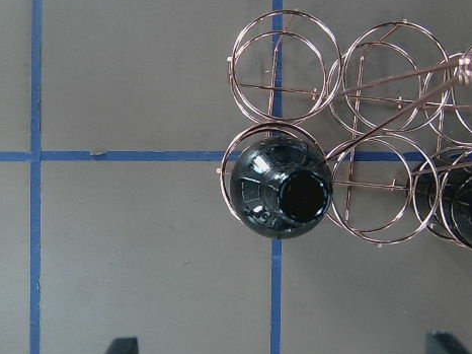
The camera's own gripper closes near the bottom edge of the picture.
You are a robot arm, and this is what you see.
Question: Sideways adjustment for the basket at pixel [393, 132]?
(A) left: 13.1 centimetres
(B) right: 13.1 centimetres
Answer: (B)

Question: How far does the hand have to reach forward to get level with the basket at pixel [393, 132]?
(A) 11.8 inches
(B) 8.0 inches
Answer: (A)

